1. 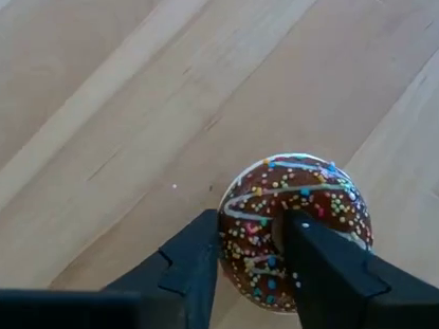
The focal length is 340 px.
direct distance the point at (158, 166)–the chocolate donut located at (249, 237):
40mm
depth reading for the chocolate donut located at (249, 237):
100mm
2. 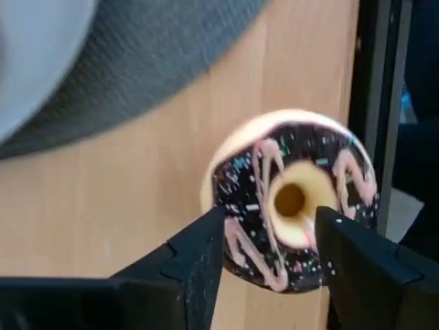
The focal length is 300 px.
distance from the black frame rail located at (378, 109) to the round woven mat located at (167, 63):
106mm
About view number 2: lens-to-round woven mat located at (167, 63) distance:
135mm
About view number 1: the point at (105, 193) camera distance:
115mm
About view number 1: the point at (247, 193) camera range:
104mm
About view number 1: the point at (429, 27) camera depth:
129mm
